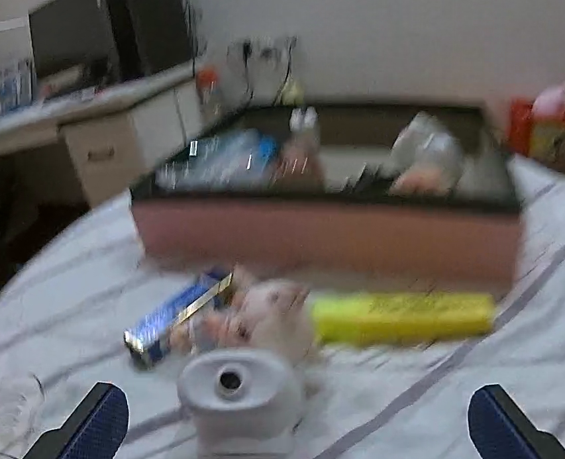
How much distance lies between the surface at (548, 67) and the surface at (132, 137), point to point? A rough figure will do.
133 cm

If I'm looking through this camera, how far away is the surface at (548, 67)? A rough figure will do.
107 cm

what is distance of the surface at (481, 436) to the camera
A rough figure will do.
9 cm

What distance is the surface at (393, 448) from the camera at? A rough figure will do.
15 cm

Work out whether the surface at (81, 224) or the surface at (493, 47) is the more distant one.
the surface at (493, 47)

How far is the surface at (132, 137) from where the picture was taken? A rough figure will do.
109 cm

